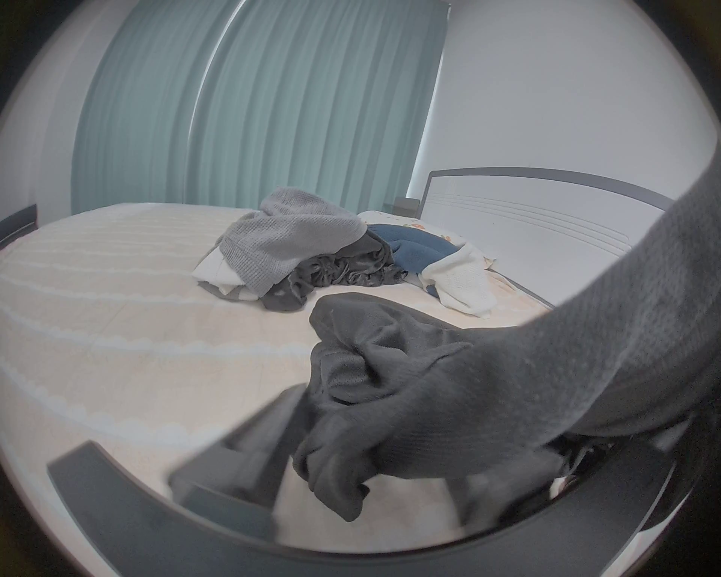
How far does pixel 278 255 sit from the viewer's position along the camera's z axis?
0.655 ft

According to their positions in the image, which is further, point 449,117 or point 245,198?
point 245,198

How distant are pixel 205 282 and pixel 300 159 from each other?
1.33 meters

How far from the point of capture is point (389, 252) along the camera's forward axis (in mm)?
346

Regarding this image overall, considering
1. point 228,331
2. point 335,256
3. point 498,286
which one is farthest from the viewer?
point 498,286

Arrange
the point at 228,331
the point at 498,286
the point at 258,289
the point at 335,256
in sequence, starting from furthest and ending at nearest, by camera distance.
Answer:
the point at 498,286, the point at 335,256, the point at 258,289, the point at 228,331

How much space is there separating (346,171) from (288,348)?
1444mm

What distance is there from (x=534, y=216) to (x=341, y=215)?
0.68m

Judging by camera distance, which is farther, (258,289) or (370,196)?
(370,196)

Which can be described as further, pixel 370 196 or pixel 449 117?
pixel 370 196

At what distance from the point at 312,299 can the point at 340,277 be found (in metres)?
0.07

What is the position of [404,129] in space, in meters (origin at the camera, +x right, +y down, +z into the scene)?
(0.346, -1.229, 1.228)

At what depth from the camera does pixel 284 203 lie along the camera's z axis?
0.25 meters

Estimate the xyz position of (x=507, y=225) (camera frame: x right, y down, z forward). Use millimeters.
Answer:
(565, -240, 614)

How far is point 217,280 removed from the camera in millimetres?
183

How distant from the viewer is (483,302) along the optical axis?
304 mm

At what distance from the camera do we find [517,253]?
1.878ft

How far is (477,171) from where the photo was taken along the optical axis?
2.468 ft

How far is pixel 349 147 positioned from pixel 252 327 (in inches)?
58.12

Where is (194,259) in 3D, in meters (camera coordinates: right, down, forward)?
(-0.278, -0.048, 0.265)

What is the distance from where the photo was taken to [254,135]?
101.4 cm

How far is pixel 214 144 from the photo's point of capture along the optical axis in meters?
0.96

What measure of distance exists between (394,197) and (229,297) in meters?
1.58
